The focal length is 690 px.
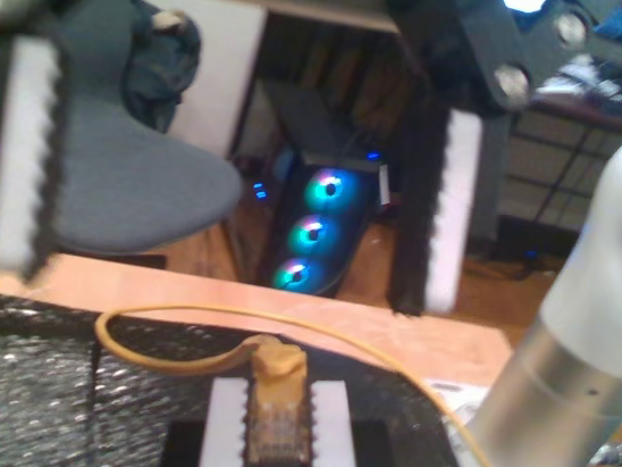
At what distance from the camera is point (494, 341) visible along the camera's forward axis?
2.505ft

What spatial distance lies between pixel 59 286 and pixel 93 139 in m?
0.94

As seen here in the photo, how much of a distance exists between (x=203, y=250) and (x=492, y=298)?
1162mm

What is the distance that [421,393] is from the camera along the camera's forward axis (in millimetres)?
540

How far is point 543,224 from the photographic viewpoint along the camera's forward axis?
2742 mm

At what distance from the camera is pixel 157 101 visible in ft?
5.84

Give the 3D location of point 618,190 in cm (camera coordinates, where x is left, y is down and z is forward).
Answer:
(-20.3, -2.8, 46.7)

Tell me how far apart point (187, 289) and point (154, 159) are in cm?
88.2

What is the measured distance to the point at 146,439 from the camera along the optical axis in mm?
421

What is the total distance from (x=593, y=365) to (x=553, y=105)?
1.33m

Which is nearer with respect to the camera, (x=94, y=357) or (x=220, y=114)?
(x=94, y=357)

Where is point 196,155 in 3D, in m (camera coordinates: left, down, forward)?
(0.258, -0.177, 1.559)

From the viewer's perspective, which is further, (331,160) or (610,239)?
(331,160)

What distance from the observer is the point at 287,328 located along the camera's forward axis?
65.0cm

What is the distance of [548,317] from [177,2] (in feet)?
5.71

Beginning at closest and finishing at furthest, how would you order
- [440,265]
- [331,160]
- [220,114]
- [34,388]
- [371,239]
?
1. [440,265]
2. [34,388]
3. [331,160]
4. [220,114]
5. [371,239]

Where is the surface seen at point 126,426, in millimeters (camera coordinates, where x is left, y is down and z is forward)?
(113, 118, 422)

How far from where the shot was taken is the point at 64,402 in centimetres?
42.3

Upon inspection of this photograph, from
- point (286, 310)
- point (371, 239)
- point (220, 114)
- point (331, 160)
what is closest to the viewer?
point (286, 310)

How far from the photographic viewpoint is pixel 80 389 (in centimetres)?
43.5

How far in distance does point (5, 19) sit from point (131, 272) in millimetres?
539

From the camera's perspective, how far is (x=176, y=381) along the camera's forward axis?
46.7cm

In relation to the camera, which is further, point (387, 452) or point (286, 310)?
point (286, 310)
